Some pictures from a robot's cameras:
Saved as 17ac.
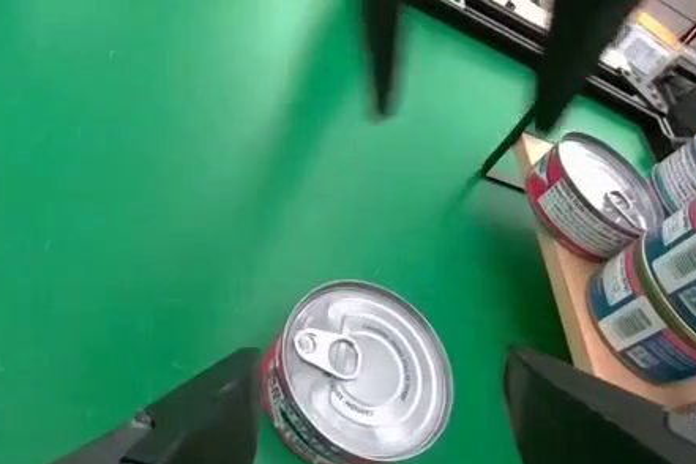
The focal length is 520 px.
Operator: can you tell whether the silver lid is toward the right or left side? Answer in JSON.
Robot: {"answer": "right"}
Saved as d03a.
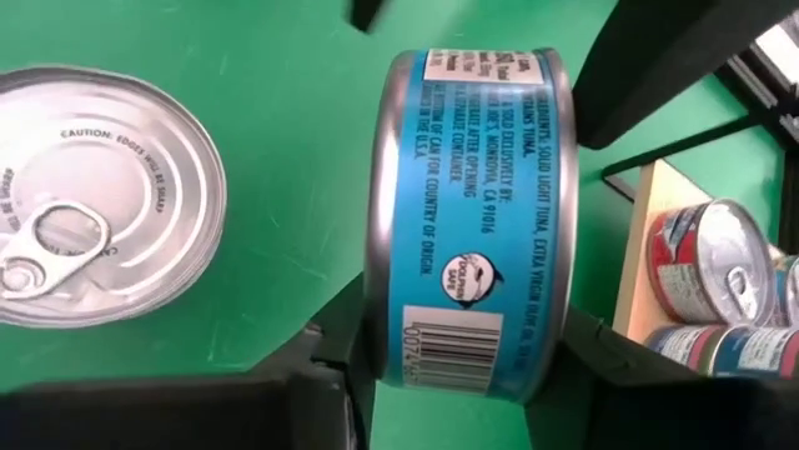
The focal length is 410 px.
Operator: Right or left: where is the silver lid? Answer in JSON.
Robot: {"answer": "left"}
